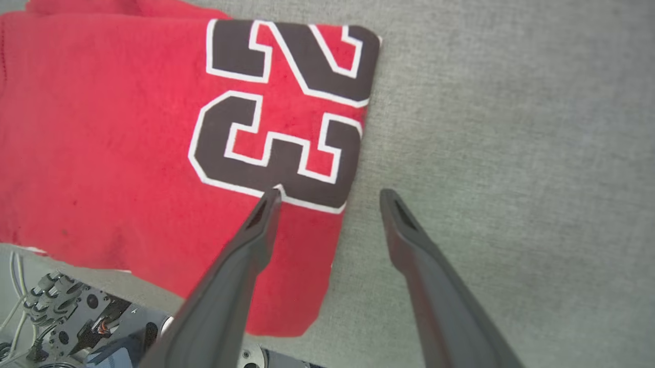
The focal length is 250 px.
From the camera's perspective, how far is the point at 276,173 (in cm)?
12.8

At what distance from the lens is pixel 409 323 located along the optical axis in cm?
13.6

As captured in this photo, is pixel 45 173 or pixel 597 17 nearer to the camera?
pixel 597 17

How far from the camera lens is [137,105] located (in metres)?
0.135

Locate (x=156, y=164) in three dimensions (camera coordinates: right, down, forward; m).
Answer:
(-0.095, -0.009, 0.138)

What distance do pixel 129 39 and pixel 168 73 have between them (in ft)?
0.095

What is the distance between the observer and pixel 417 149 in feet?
0.408

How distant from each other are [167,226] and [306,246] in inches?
3.16

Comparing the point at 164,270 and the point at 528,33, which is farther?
the point at 164,270

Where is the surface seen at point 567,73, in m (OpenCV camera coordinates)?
(0.115, -0.052, 0.114)

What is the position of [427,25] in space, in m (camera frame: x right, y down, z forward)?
(0.049, -0.076, 0.120)

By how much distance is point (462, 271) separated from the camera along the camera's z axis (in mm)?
129

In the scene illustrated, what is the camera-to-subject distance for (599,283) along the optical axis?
0.120 meters

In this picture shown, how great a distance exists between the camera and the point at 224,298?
0.207ft

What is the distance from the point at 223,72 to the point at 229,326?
11.6 cm

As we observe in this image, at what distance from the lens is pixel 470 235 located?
12.6cm

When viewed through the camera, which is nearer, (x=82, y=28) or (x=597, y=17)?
(x=597, y=17)

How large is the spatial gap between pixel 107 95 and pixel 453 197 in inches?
7.69

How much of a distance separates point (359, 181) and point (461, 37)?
85 millimetres

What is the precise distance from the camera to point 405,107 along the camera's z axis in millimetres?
123

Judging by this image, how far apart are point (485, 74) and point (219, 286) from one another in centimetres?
14.1
